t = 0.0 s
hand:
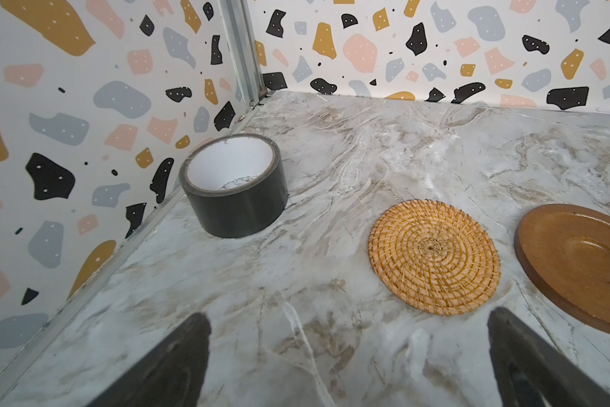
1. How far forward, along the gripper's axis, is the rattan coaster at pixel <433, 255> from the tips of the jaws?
119 mm
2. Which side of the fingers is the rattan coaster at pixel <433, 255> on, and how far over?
right 74 mm
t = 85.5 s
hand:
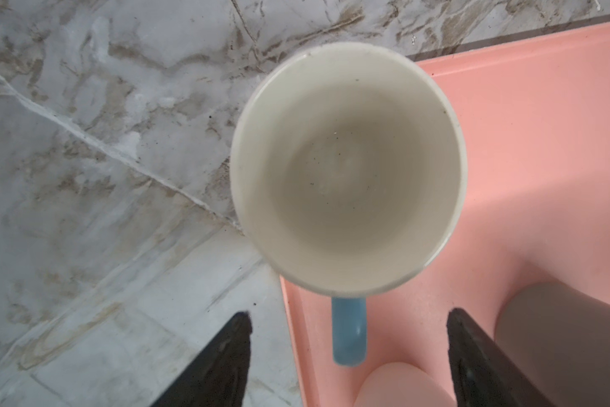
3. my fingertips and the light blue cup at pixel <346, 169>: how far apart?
113 mm
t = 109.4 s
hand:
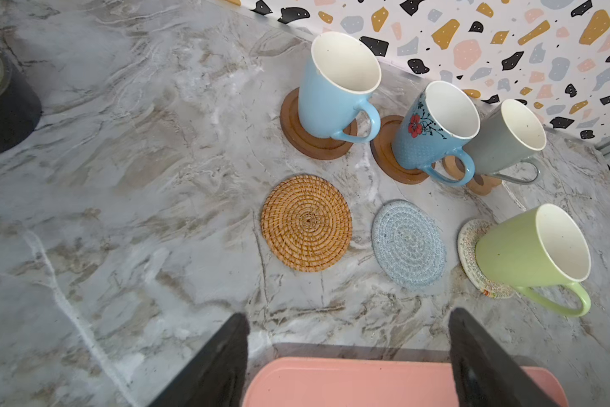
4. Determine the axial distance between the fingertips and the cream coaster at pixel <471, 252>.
243 mm
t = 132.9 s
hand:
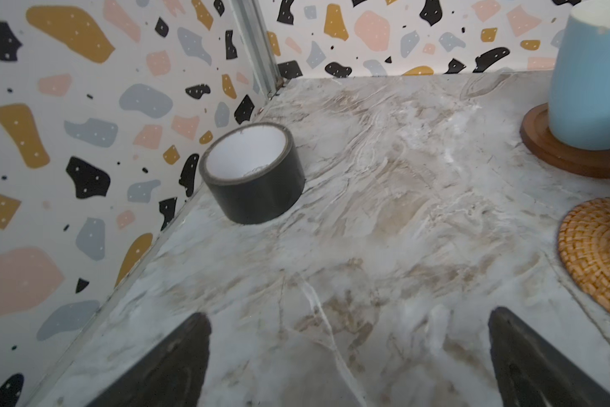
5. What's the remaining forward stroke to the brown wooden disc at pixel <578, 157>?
170 mm
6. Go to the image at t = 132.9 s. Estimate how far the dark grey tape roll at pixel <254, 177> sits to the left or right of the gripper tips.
left 76 mm
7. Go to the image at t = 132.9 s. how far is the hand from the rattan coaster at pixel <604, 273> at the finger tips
196 mm
